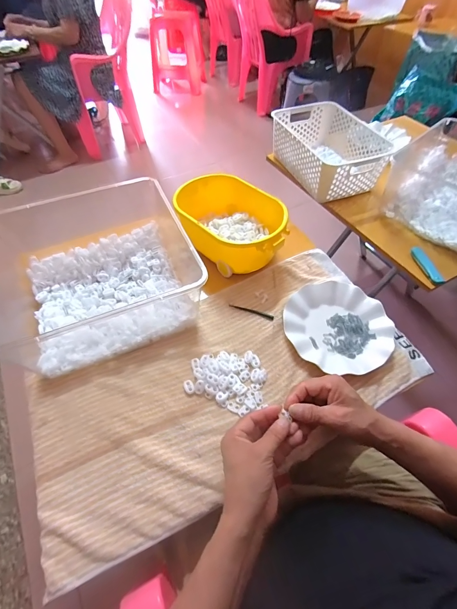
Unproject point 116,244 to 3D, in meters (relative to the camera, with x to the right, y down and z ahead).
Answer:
(-0.230, -0.123, 0.612)

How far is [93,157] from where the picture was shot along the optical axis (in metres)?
1.886

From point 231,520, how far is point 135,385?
0.803ft

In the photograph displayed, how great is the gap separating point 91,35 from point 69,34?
10.9cm

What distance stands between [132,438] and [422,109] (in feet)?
5.238

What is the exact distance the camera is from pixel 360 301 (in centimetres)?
56.0

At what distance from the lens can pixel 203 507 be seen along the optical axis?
1.239 ft

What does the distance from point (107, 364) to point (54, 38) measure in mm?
1857

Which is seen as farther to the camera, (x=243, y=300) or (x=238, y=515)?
(x=243, y=300)

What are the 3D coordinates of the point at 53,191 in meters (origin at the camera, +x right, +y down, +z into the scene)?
(-1.039, -0.668, 1.763)

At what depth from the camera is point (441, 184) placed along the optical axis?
0.739m

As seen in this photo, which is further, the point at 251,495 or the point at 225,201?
the point at 225,201

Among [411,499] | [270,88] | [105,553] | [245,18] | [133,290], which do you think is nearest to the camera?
[105,553]

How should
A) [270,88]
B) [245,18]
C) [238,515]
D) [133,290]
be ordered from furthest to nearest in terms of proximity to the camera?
1. [270,88]
2. [245,18]
3. [133,290]
4. [238,515]

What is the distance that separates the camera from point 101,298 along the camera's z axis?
0.566m

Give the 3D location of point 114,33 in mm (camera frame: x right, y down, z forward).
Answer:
(-682, -1621, 1781)

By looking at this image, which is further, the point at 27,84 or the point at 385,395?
the point at 27,84

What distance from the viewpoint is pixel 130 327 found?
1.611 feet

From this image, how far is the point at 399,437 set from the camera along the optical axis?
36.6 cm

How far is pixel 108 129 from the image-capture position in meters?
2.260

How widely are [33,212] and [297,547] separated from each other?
69.0 cm

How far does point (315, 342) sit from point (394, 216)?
1.343 ft

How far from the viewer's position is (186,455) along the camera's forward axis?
0.411 meters
